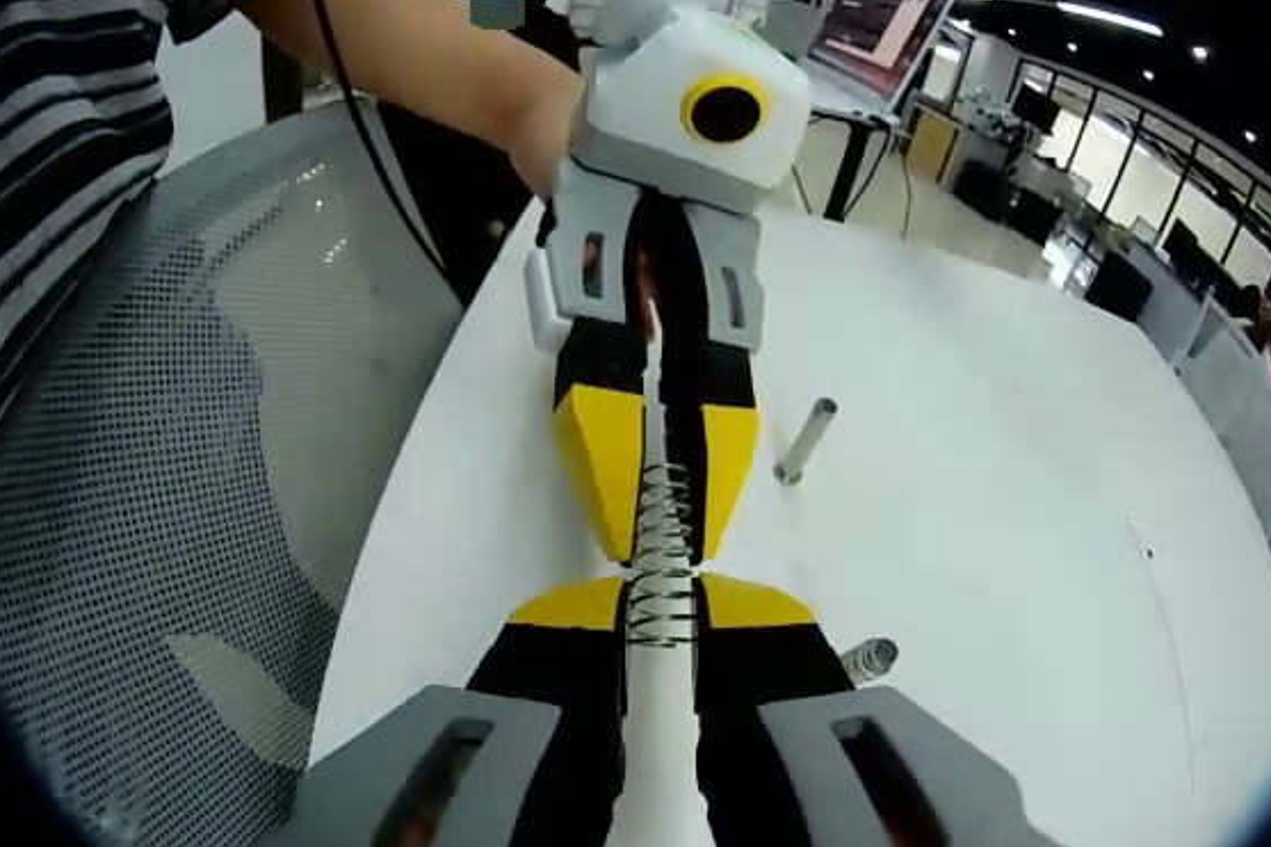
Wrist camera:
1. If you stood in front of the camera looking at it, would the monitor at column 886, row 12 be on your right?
no
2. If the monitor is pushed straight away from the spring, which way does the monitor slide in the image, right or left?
right
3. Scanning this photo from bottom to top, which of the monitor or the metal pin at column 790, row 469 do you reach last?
the monitor
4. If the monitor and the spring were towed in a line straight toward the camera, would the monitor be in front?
no
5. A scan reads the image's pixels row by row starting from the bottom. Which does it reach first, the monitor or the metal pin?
the metal pin
